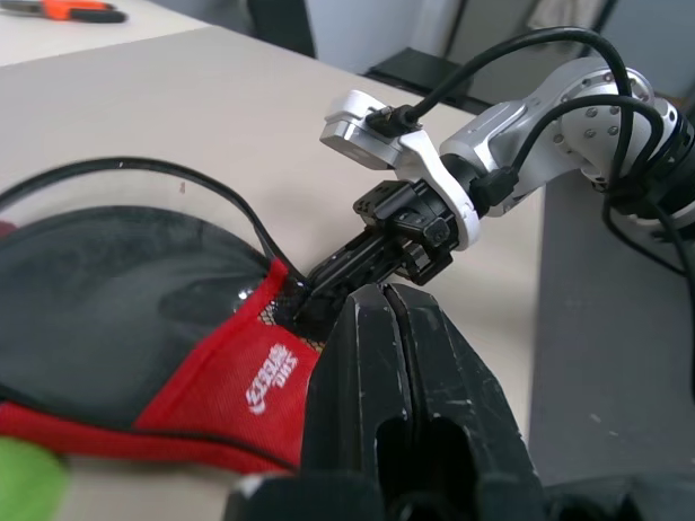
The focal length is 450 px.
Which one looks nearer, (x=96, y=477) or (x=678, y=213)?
(x=96, y=477)

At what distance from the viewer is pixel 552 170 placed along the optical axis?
10.64 inches

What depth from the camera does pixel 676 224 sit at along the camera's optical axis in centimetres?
26.4

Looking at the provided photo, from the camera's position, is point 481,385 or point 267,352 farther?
point 267,352

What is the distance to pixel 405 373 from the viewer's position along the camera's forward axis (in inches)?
2.59

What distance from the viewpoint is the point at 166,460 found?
196 millimetres

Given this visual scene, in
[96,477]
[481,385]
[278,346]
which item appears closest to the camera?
[481,385]

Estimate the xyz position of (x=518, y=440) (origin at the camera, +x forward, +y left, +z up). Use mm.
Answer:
(62, -24, -26)

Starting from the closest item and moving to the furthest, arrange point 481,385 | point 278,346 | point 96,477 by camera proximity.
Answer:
1. point 481,385
2. point 96,477
3. point 278,346

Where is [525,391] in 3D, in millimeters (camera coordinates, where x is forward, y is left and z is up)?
(282, -114, -85)

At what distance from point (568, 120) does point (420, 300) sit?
220 millimetres

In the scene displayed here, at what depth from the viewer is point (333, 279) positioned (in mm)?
255

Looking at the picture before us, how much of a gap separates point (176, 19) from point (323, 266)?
0.71m

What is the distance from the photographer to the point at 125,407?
20.0 cm

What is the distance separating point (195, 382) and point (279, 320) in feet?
0.20

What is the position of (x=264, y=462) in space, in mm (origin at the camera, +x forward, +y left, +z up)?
(195, 37, -90)

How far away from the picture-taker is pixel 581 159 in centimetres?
26.8

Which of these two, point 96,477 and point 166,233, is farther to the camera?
point 166,233

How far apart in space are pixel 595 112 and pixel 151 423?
0.28 metres

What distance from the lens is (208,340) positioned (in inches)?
9.13

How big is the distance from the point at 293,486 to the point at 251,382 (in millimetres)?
174

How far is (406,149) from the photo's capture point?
0.773 feet

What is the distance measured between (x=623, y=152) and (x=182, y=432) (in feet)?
0.88
